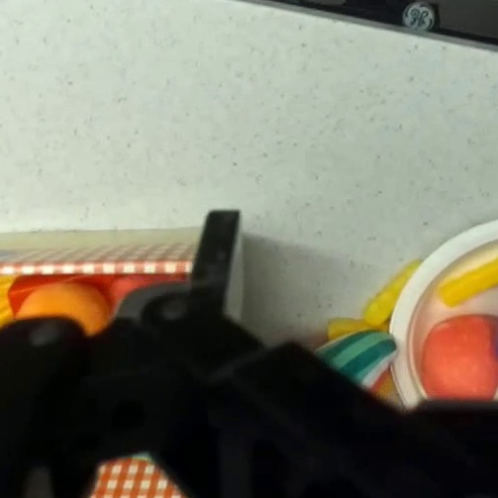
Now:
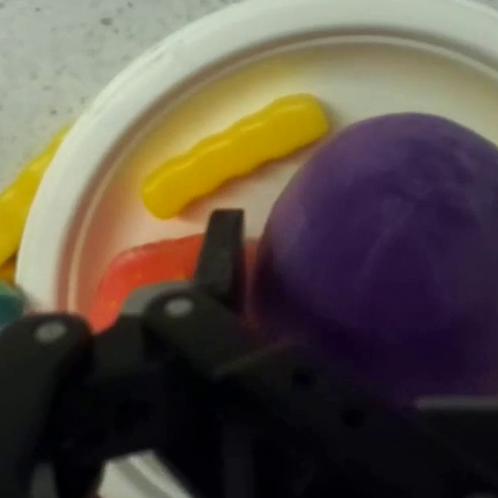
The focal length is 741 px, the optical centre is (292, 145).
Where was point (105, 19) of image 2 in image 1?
[425, 223]
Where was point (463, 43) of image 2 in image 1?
out of view
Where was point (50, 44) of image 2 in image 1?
[401, 233]
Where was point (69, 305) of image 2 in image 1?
[410, 342]
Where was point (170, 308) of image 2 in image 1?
on the gripper
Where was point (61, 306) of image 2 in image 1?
[407, 342]
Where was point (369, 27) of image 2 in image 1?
out of view
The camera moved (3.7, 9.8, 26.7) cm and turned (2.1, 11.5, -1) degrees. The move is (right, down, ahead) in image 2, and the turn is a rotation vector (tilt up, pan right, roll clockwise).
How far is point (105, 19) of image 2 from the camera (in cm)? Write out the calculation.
In image 1: (425, 223)
Lens distortion: small
Corrected for the turn = (425, 223) rotated by (-2.1, -11.5, 1) degrees = (274, 250)
Shift in y = 250 - 19 = 231 px
Pixels from centre = 250 - 145 = 105 px
Depth = (focal length * move down - pixels from centre * move ahead) / shift = (741 * 9.8 - 105 * 26.7) / 231 = (7261.8 - 2803.5) / 231 = 4458.3 / 231 = 19.3 cm
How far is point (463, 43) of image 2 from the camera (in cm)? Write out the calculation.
In image 1: out of view, so can't triangulate
Depth by eye ≈ 18.6 cm
